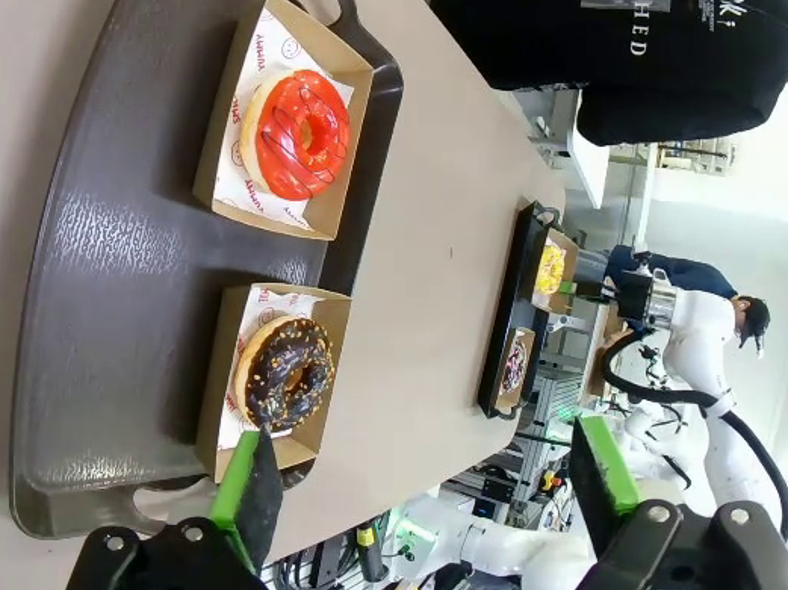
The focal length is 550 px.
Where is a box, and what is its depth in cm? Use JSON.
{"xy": [279, 38], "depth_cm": 35.7}
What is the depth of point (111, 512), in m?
0.28
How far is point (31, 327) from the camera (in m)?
0.24
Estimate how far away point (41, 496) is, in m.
0.25
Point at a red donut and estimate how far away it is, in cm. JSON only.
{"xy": [295, 132], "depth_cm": 36.0}
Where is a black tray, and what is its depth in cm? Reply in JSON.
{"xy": [133, 263], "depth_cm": 30.1}
